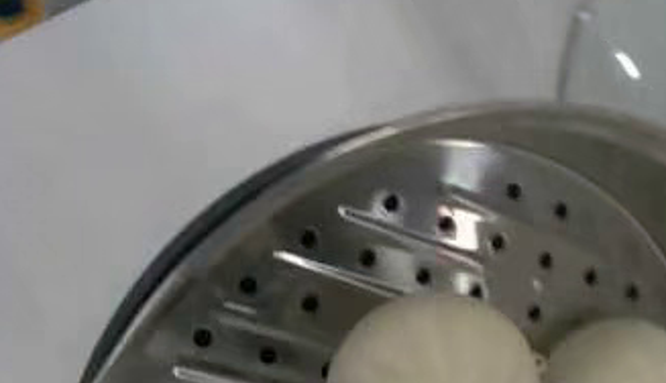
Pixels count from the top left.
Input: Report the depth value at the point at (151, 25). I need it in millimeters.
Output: 391 millimeters
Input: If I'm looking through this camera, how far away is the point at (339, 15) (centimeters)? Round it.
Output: 41 centimeters
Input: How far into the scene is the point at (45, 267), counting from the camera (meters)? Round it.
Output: 0.37 meters
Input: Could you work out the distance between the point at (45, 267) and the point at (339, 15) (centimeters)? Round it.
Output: 22 centimeters
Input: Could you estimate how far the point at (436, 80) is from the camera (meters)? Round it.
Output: 0.43 meters
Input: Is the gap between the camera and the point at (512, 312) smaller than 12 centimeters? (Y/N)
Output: N
